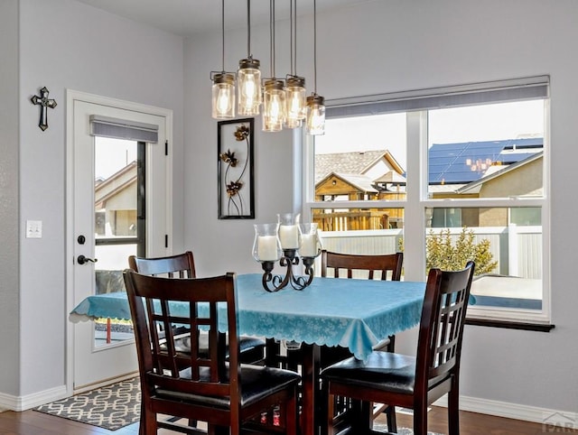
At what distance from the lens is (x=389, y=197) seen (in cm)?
419

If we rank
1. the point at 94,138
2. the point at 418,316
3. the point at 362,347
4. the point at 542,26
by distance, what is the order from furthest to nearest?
the point at 94,138 → the point at 542,26 → the point at 418,316 → the point at 362,347

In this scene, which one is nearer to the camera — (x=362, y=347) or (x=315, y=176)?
(x=362, y=347)

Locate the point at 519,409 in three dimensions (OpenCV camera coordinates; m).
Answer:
(1.36, 1.13, 3.63)

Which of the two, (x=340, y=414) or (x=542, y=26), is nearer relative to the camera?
(x=340, y=414)

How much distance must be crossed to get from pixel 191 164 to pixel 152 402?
286 centimetres

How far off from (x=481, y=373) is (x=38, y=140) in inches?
123

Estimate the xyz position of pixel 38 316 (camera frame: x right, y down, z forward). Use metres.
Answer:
(-1.59, 0.63, 3.93)

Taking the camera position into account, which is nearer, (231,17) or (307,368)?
(307,368)

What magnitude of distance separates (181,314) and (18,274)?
1787 millimetres

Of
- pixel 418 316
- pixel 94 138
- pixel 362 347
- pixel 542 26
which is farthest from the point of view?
pixel 94 138

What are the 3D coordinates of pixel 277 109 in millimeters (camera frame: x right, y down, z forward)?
(-52, -495, 2834)

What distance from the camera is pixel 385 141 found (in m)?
4.22

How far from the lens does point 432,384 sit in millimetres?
2467

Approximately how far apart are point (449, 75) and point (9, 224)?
291cm

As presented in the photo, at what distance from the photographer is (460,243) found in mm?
3918

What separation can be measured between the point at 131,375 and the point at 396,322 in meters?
2.81

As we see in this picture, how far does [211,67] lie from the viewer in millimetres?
4875

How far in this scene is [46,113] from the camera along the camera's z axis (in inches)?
156

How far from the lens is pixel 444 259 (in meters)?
3.98

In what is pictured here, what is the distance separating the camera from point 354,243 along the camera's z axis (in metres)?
4.30

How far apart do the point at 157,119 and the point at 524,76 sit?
8.77 feet

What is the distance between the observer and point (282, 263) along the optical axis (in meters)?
2.79
